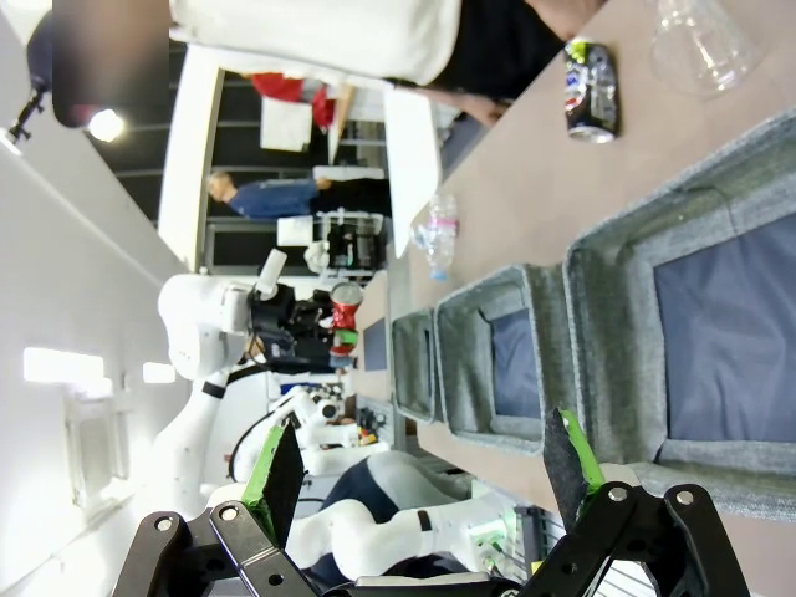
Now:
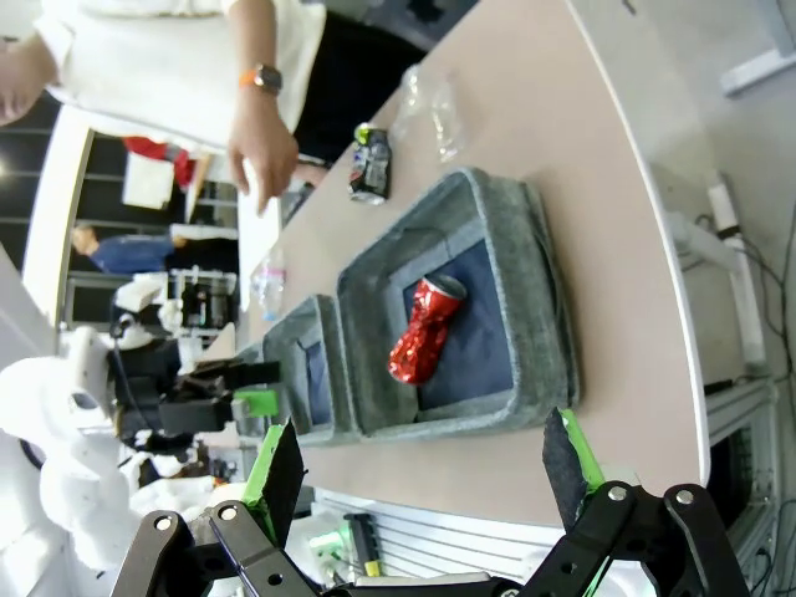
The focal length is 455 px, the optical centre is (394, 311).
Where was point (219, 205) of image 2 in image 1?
[362, 145]
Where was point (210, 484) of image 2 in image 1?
[356, 433]
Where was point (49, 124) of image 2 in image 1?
[175, 78]
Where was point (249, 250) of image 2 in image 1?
[403, 192]
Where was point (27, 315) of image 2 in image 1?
[165, 263]
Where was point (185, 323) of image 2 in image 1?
[332, 265]
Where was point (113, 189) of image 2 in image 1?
[249, 134]
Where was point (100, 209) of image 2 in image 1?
[236, 155]
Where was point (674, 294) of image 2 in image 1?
out of view
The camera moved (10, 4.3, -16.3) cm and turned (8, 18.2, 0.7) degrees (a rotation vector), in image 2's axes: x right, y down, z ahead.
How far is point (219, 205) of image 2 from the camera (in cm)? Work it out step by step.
Match in image 1: (362, 145)
Lens distortion: too large to triangulate
Depth by eye ≈ 455.7 cm
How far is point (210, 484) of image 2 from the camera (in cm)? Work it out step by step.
Match in image 1: (356, 433)
Lens distortion: too large to triangulate
Depth by eye ≈ 227.7 cm
